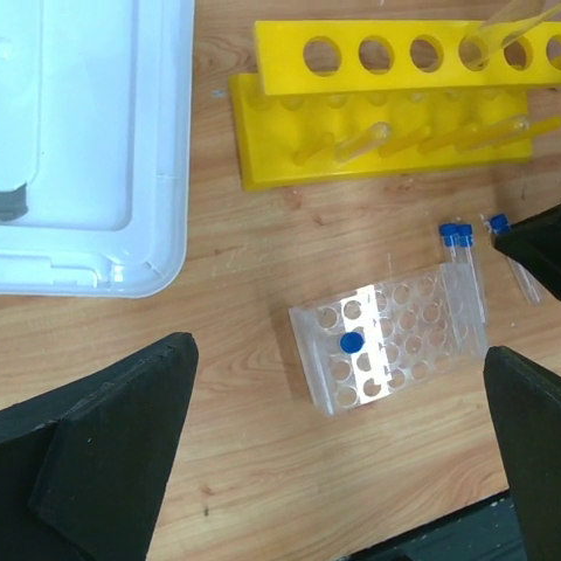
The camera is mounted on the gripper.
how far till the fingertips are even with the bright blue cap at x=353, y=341 ~0.082 metres
